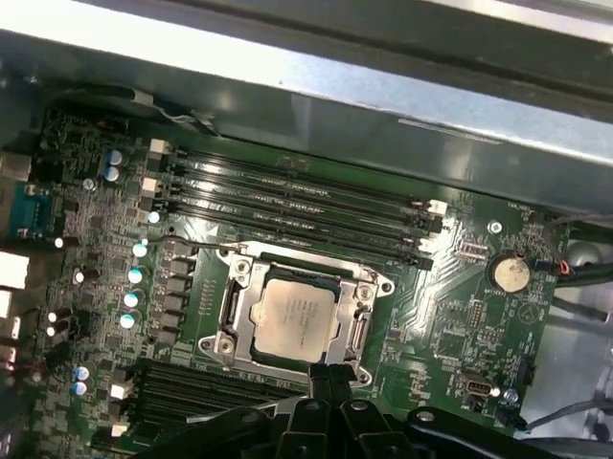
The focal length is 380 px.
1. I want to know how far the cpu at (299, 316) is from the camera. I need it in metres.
0.212 metres
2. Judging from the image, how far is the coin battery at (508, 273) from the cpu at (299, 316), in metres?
0.120 metres
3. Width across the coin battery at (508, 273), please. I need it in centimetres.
2.2 centimetres
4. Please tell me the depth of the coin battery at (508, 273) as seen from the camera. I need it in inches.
8.3 inches
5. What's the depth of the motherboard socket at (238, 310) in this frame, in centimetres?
21.3 centimetres
